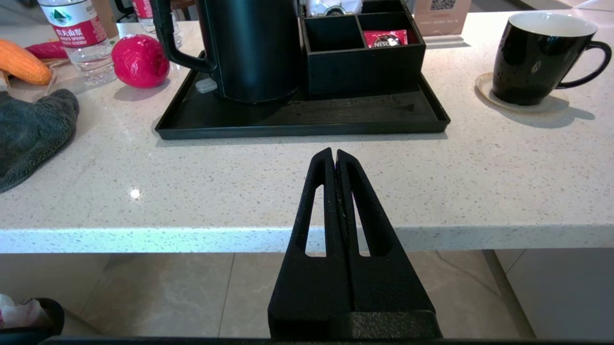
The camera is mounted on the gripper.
distance from camera to the red ball at <139, 60>	17.3 inches.
the spot at <597, 189> depth estimate	12.1 inches.
point-to-point distance the spot at <556, 303>–the black kettle at <253, 47>	39.8 inches.
more distant: the spot at <556, 303> or the black kettle at <253, 47>	The spot at <556, 303>.
the black cup at <537, 57> depth from viewpoint	14.5 inches.
range to the grey cloth at <28, 129>	14.8 inches.
